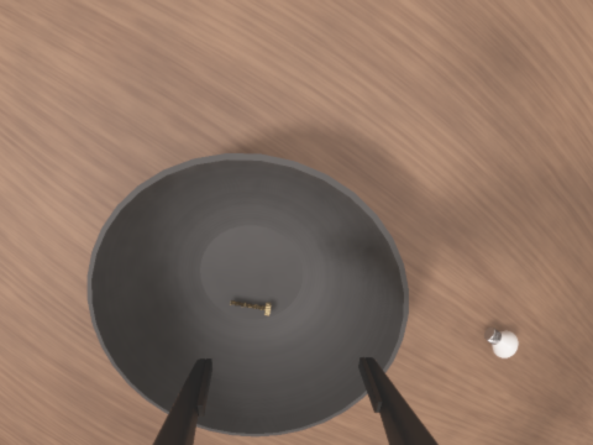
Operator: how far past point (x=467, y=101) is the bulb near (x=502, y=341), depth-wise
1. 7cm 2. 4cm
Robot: 2
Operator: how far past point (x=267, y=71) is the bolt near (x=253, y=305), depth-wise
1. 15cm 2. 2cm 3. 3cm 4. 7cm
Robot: 3
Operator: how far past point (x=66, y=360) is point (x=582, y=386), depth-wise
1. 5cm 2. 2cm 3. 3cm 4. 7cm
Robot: 1
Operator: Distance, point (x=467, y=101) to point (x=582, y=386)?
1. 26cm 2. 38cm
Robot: 2
